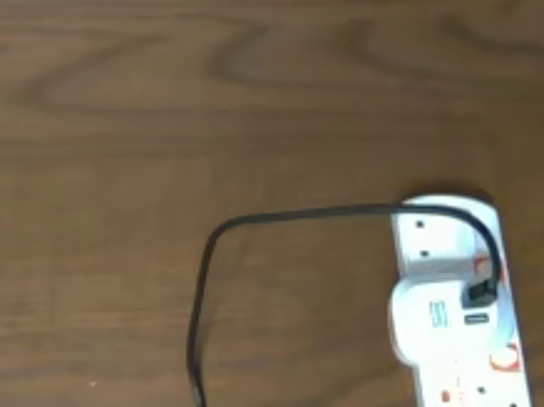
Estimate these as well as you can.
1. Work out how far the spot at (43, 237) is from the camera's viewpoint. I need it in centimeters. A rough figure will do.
around 54 cm
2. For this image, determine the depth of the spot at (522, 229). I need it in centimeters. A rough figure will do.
around 54 cm
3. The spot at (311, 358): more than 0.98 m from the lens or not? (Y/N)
N
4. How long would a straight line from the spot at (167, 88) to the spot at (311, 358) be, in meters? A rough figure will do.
around 0.21 m
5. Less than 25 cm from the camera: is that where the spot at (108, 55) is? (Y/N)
N
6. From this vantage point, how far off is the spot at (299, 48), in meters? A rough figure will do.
around 0.58 m
